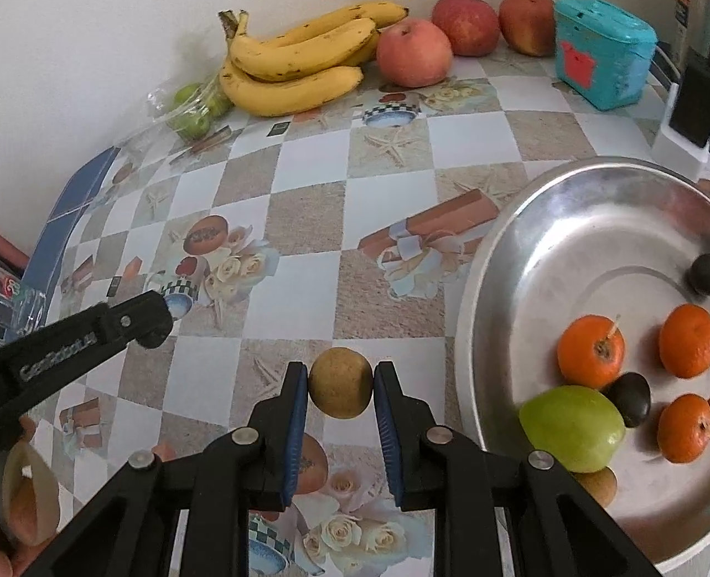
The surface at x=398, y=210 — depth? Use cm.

22.4 cm.

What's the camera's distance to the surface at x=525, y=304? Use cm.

17.0 cm.

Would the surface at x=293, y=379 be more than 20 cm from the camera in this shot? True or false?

False.

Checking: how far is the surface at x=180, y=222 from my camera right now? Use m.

0.297 m.

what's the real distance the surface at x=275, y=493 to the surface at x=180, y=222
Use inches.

11.8 in.

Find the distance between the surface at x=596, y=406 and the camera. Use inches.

4.4 in.

